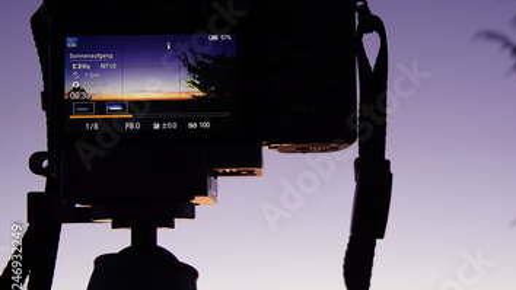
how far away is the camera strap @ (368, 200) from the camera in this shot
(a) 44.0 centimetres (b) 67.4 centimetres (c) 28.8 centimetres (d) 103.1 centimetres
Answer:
a
